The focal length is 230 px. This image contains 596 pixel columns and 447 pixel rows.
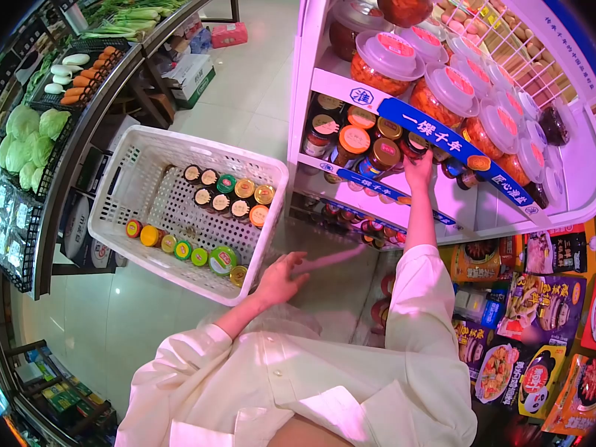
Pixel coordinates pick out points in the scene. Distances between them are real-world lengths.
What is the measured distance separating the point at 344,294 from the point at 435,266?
0.984 meters

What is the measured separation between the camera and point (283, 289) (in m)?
0.387

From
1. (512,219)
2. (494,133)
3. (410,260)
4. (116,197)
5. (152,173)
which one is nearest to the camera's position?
(494,133)

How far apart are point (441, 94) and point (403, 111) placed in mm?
66

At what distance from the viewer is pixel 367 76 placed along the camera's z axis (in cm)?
24.9

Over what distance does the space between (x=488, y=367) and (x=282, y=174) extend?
2.517ft

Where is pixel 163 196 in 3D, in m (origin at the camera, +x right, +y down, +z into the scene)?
(-0.542, -0.116, 0.807)

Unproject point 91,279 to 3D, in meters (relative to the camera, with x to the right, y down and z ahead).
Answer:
(-1.570, 0.398, 1.158)

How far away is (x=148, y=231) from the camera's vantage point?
676 mm

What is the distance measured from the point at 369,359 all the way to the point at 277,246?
1.089 metres

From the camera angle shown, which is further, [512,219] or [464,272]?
[464,272]

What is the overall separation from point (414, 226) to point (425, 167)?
0.147 metres

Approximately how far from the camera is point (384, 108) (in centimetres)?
28.8

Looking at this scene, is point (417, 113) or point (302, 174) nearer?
point (417, 113)

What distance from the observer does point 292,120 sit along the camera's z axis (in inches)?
15.72

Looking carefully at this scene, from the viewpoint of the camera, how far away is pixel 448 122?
25.3 cm

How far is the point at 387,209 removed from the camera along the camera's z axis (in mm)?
821

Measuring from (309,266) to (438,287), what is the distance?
3.077ft

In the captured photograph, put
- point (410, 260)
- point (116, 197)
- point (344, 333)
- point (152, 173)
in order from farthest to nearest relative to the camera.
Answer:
1. point (344, 333)
2. point (152, 173)
3. point (116, 197)
4. point (410, 260)

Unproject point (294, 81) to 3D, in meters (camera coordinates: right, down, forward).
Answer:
(-0.006, -0.211, 0.294)

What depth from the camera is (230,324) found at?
13.16 inches

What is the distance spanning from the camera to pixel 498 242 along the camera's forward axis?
1.830 feet

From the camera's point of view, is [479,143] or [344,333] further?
[344,333]
